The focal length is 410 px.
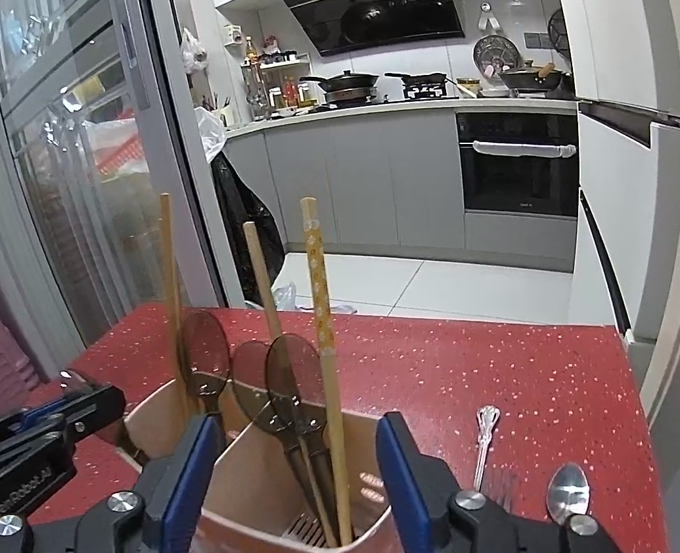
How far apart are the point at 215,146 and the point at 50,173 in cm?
41.0

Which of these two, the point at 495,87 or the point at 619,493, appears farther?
the point at 495,87

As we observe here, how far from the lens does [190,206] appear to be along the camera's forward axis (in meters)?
0.566

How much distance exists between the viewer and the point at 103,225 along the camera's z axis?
73.0cm

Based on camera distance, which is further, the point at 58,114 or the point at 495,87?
the point at 495,87

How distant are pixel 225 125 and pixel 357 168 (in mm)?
853

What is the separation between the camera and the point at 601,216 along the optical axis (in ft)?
2.405

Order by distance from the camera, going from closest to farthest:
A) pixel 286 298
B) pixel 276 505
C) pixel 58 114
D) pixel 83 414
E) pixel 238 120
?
pixel 83 414 < pixel 276 505 < pixel 58 114 < pixel 286 298 < pixel 238 120

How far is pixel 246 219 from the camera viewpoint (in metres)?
0.950

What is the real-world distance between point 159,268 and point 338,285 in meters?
1.166

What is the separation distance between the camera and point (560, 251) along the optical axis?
1.670 meters

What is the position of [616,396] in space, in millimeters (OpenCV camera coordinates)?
(277, 106, 318)

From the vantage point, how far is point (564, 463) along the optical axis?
0.881 feet

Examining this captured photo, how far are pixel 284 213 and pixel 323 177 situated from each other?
1.130ft

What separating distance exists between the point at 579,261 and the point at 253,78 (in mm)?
2014

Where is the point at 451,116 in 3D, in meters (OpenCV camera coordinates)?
(0.500, -0.712, 1.647)

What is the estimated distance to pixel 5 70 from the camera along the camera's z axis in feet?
2.172

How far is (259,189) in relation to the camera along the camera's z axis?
2272mm

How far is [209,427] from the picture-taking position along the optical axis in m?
0.106

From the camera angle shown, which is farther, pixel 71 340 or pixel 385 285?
pixel 385 285

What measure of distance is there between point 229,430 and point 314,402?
0.220 ft

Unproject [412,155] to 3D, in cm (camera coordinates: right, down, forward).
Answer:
(34.3, -56.6, 181.4)

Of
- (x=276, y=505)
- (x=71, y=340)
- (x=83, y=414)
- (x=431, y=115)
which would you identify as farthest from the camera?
(x=431, y=115)
